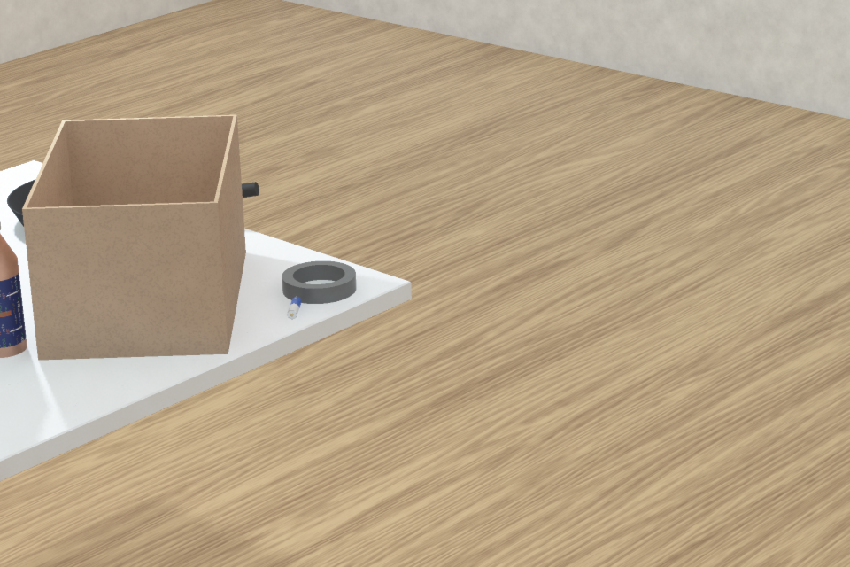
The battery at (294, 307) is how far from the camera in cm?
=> 316
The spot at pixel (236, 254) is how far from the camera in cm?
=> 324
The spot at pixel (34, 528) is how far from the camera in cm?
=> 429
